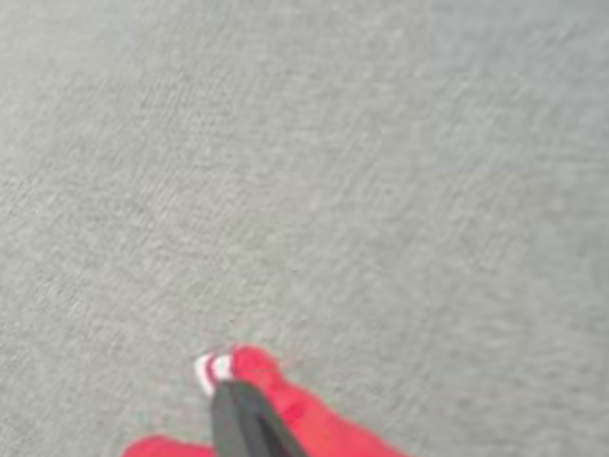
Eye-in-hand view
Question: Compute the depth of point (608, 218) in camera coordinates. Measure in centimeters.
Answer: Estimated at 21.7 centimeters.

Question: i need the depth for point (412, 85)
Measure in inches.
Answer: Depth: 10.5 inches.

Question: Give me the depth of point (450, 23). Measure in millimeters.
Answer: Maybe 276 millimeters.

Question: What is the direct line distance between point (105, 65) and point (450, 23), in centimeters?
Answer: 14.7 centimeters or so.

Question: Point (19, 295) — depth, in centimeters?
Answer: Maybe 28.3 centimeters.

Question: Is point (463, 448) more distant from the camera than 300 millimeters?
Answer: no

